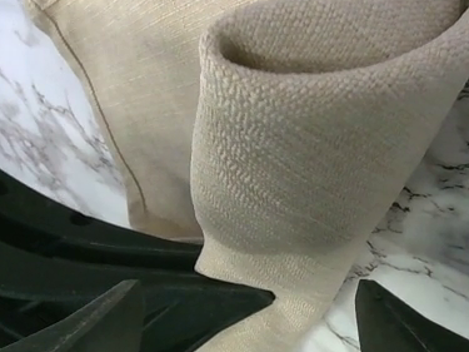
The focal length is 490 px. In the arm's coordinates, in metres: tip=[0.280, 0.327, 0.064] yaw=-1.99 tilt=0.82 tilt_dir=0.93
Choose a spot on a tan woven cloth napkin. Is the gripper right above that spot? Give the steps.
Tan woven cloth napkin: at (347, 35)
Where the gripper would land: (293, 259)
Offset right in the picture ~ 0.019 m
Offset up in the picture ~ 0.078 m
Picture right, in the arm's axes = (cos(yaw), sin(yaw)) = (cos(-1.99), sin(-1.99)) = (-0.407, -0.913)
Picture up, in the arm's axes = (-sin(yaw), cos(yaw)) = (0.913, -0.407)
Move = offset right * picture right + offset up * picture up = 0.019 * (-0.407, -0.913) + 0.078 * (0.913, -0.407) = (0.063, -0.049) m
Goal = tip + move = (0.280, 0.327) + (0.063, -0.049) = (0.343, 0.278) m
Length of the move = sqrt(0.063**2 + (-0.049)**2) = 0.080 m
Lined up (within 0.02 m)? 0.080 >= 0.02, so no
